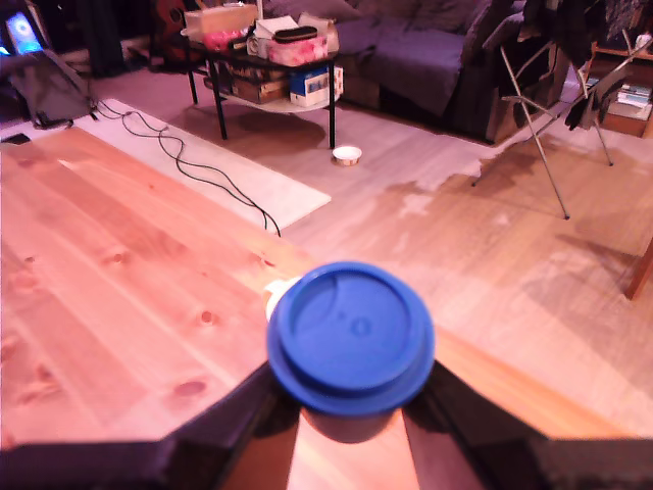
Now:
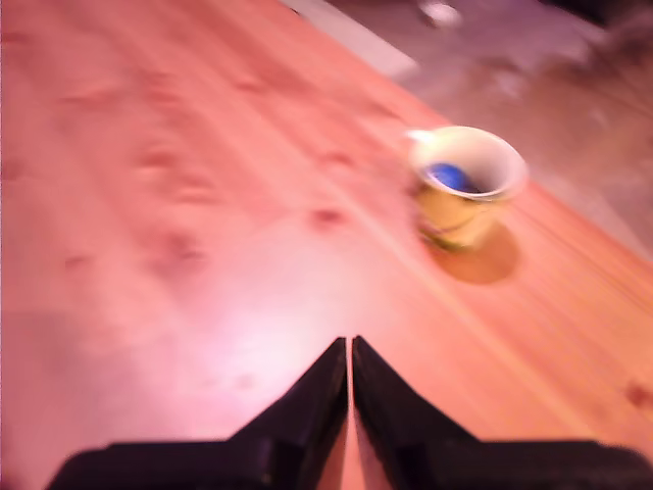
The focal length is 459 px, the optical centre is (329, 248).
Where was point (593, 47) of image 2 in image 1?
[485, 163]
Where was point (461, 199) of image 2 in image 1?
hidden
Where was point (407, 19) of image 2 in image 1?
[320, 162]
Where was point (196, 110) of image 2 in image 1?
[53, 292]
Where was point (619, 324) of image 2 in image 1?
hidden
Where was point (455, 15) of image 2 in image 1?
[360, 154]
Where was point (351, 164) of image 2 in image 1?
[219, 324]
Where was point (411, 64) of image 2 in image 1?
[327, 201]
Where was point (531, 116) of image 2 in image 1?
[443, 230]
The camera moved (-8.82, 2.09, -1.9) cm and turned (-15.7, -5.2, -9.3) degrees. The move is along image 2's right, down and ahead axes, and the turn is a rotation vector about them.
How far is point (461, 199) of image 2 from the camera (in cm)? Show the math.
In image 1: hidden, so can't triangulate
Depth by eye ≈ 34.9 cm
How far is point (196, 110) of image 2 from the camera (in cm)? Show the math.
In image 1: (53, 292)
Lens distortion: small
Without the rotation = (53, 292) rotated by (15.7, 5.2, 9.3) degrees = (108, 125)
Shift in x = 108 − 196 = -88 px
Pixels from centre = 108 − 329 = -221 px
Depth = (focal length × move right − pixels from centre × move ahead) / shift = (459 × (-8.82) − (-221) × (-1.9)) / (-88) = (-4048.38 − 419.9) / (-88) = -4468.28 / (-88) = 50.8 cm
